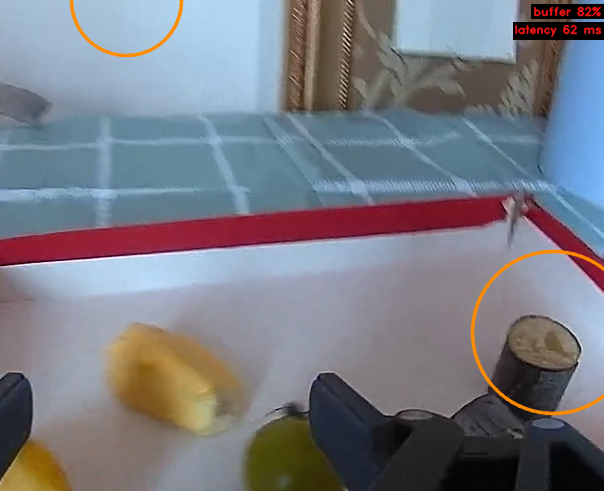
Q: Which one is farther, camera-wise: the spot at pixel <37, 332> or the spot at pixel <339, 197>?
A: Probably the spot at pixel <339, 197>.
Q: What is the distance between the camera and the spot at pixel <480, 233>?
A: Maybe 36.1 centimetres.
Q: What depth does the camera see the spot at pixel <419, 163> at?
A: Around 50.9 centimetres.
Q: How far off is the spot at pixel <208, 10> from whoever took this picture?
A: About 67.3 centimetres from the camera.
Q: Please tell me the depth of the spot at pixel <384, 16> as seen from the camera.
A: Somewhere near 64.8 centimetres.
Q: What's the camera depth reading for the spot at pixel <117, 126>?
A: It's 51.4 centimetres away.
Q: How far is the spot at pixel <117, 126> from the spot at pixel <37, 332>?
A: Best guess: 30.0 centimetres.
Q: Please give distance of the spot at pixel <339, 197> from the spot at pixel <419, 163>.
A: Around 12.0 centimetres.
